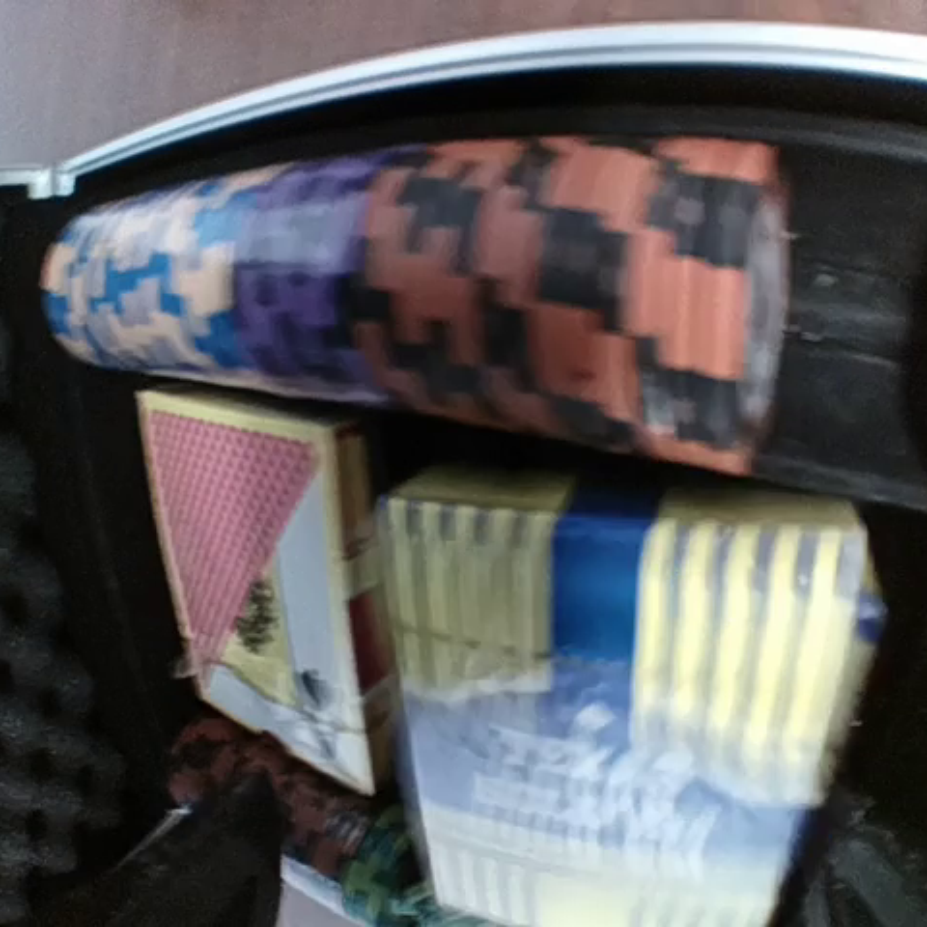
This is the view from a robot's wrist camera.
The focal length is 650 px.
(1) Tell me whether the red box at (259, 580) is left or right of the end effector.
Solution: left
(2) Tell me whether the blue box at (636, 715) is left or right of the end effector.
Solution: right
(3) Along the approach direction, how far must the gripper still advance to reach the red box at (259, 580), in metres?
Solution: approximately 0.046 m
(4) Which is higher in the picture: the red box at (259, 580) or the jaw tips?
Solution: the red box at (259, 580)
